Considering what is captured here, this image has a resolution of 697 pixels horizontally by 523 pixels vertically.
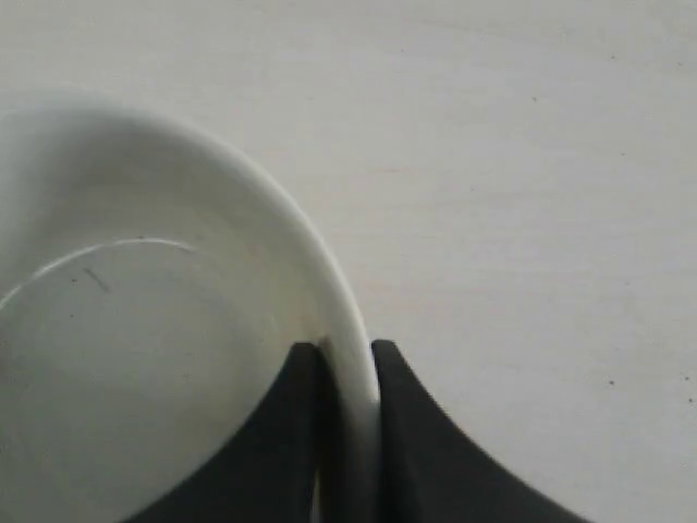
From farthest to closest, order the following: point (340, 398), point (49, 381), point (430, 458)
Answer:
point (49, 381)
point (340, 398)
point (430, 458)

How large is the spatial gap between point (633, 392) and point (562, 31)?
108 millimetres

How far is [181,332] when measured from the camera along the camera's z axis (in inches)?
5.54

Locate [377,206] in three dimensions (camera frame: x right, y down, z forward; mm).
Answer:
(9, -9, 158)

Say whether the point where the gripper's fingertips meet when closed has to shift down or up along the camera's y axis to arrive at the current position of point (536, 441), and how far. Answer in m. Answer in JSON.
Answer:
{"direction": "down", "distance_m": 0.026}

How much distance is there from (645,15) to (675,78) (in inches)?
0.84

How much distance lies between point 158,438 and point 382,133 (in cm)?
10.3

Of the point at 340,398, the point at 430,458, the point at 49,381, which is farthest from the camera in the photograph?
the point at 49,381

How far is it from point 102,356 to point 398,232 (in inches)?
3.40

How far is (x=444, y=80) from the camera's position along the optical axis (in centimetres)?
16.1

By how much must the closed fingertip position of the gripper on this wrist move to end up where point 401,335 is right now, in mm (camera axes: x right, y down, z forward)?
(16, -4, 34)

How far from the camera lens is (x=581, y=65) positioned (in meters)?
0.163

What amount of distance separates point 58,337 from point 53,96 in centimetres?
6.9

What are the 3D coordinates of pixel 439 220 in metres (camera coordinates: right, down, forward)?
(0.027, -0.005, 0.158)

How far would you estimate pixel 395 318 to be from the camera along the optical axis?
0.509 feet

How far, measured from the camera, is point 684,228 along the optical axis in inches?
6.26

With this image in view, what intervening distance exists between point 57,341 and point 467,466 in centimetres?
11.4

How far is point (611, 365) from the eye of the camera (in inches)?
6.11

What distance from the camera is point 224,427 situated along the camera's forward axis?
0.455 ft

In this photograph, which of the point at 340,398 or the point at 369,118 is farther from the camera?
the point at 369,118

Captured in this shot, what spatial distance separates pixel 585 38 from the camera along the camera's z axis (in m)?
0.163

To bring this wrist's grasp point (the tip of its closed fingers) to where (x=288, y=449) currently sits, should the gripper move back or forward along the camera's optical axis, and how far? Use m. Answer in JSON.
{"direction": "back", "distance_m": 0.045}

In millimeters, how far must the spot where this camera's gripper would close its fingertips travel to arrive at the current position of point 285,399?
31

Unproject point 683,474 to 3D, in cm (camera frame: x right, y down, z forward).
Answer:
(9.5, 6.7, 15.3)

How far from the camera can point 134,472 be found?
5.42 inches

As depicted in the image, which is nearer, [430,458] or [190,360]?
[430,458]

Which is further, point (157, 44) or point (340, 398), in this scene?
point (157, 44)
